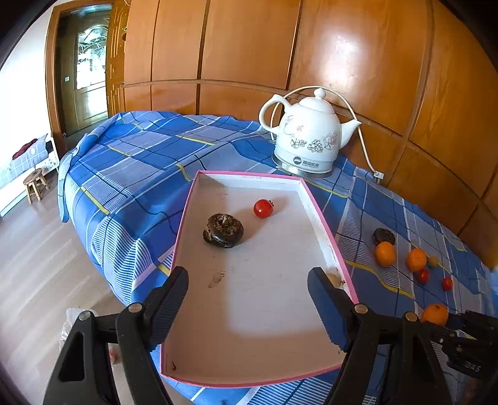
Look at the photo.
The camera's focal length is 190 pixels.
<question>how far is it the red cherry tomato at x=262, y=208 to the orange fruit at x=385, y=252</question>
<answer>199 millimeters</answer>
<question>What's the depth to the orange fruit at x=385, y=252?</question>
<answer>227 millimeters</answer>
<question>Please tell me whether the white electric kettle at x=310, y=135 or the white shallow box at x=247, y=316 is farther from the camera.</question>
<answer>The white electric kettle</answer>
